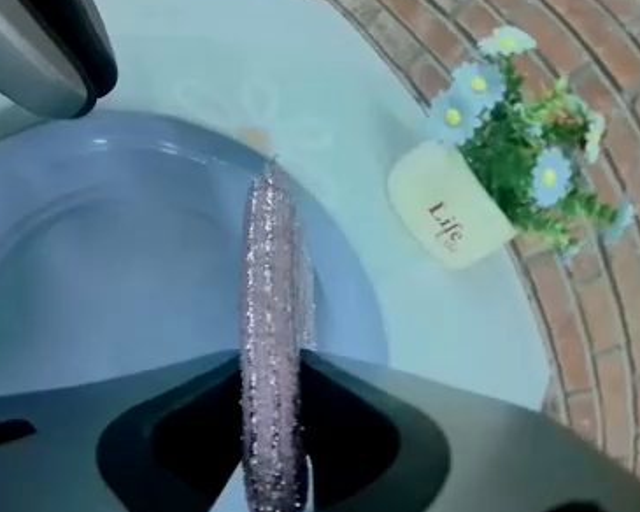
Tell me how far into the scene the scrubber at <272, 327> sits, measured from the camera. -> 9.2 cm.
Which one is more in the foreground, pixel <190, 30> or pixel <46, 258>? -> Pixel <46, 258>.
farther from camera: pixel <242, 149> or pixel <249, 106>? -> Pixel <249, 106>.
